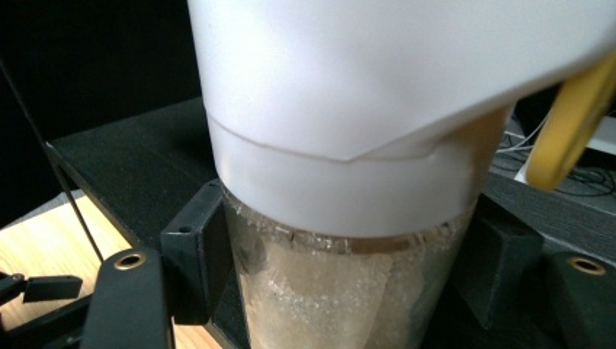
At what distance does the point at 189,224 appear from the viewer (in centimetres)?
7.2

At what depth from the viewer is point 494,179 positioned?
0.204m

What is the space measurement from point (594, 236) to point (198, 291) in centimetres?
19.5

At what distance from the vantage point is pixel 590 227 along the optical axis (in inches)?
6.57

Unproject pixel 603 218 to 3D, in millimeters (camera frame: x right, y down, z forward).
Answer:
(163, 25, 173)

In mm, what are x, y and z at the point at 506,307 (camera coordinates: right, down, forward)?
(46, 31, 72)

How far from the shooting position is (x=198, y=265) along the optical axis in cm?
7.0

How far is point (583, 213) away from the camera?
0.579 feet

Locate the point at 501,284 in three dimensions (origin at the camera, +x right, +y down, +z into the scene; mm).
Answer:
(44, 25, 70)

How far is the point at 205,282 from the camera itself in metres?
0.072

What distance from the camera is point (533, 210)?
17.8 centimetres

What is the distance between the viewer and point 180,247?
0.068m

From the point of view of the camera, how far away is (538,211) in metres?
0.176
